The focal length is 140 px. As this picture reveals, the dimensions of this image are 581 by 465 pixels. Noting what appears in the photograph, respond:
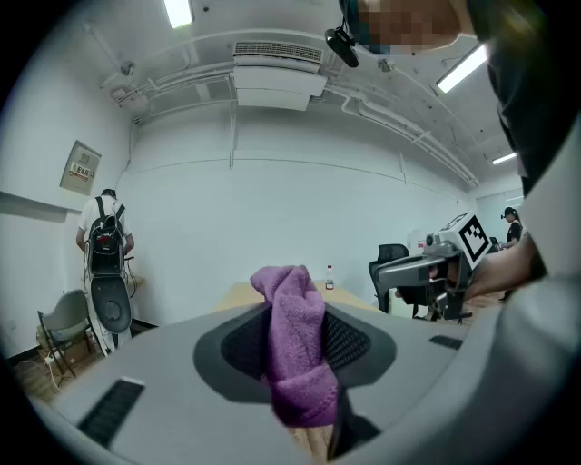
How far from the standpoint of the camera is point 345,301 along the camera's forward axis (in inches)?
33.25

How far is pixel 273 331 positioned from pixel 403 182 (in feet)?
8.893

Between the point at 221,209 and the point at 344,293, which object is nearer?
the point at 344,293

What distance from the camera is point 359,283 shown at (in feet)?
5.055

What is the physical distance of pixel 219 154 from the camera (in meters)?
1.519

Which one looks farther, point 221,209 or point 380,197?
point 380,197

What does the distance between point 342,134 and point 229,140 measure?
1656mm

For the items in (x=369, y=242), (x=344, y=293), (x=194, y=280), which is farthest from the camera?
(x=369, y=242)

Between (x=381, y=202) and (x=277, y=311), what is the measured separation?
2124mm

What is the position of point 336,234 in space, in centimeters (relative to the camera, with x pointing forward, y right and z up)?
(156.5, 53.5, -2.5)

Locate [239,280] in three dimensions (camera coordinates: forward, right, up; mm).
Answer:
(1405, -572, -526)

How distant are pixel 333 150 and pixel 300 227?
1.215 metres

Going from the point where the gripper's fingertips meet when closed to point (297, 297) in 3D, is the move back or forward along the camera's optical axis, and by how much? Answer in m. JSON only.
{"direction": "back", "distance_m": 0.019}

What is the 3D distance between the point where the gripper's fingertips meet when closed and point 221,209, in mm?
1611

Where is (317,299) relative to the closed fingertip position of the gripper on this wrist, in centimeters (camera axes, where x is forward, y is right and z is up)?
(-1.4, 1.2, 0.3)

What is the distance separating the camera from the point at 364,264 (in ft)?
5.161

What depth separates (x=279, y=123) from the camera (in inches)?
64.87

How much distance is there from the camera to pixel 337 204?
1609mm

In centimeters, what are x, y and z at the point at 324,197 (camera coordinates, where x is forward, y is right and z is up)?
(159.9, 40.5, 42.7)

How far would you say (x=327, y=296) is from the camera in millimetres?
983

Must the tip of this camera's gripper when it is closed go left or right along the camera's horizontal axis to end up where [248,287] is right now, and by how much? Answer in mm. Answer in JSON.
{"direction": "left", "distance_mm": 424}

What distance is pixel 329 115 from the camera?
1.767 m

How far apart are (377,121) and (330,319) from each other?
2.397m

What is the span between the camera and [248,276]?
1.416 meters

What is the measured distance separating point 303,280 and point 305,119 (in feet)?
7.806

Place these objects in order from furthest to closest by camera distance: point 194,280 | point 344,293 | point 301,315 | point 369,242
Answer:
point 369,242
point 194,280
point 344,293
point 301,315

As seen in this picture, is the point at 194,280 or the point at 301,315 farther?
the point at 194,280
